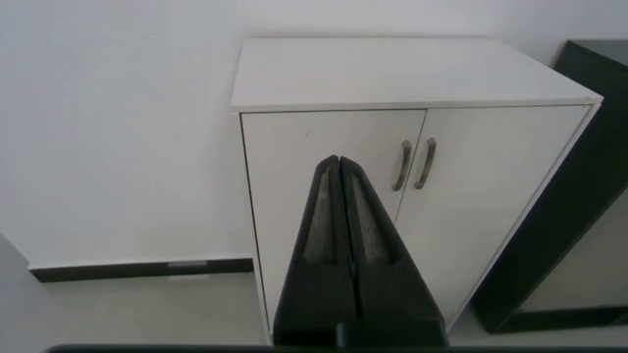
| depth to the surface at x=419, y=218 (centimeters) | 58 |
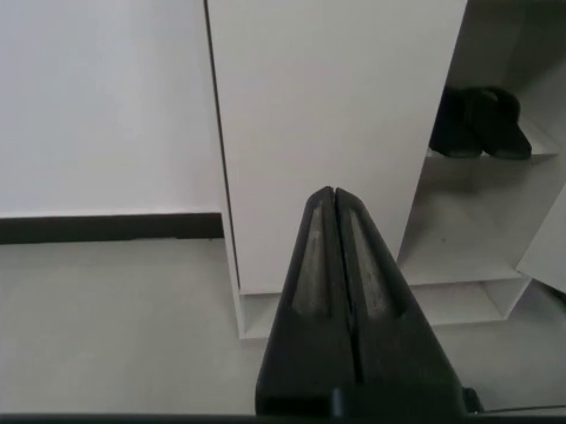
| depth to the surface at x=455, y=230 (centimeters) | 71 |
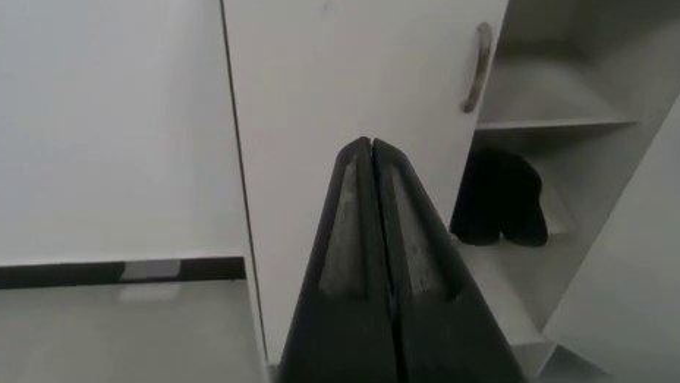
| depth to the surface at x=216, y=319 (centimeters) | 96 |
